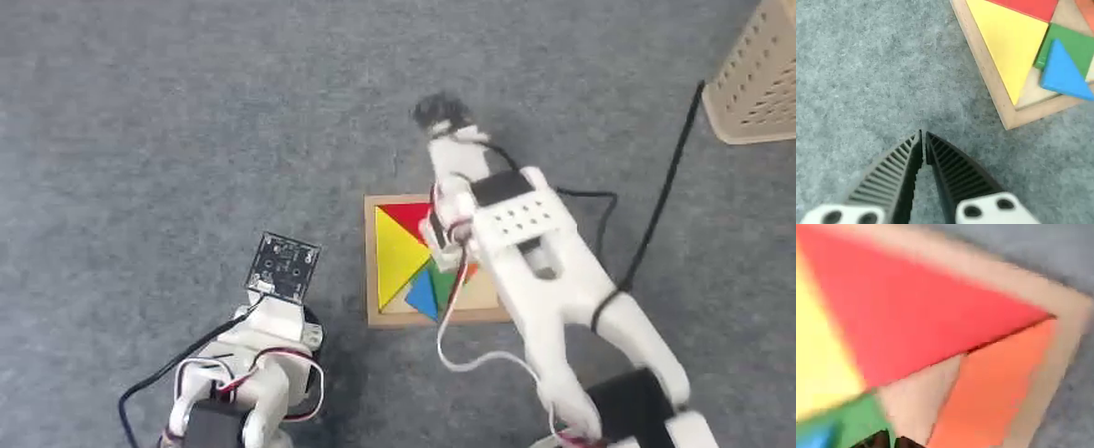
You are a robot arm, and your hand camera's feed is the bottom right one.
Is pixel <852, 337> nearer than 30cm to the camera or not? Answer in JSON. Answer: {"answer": true}
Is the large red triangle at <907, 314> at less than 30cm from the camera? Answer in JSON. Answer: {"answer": true}
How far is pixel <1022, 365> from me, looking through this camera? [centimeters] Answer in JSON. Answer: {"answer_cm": 14.7}
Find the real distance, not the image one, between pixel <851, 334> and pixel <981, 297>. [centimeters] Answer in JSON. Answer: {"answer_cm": 4.6}
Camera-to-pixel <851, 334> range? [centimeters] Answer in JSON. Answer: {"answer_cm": 14.3}
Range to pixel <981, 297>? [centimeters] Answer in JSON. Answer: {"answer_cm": 14.3}
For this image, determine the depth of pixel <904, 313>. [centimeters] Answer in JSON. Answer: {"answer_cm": 14.3}
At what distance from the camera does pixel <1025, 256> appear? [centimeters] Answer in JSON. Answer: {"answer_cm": 15.1}
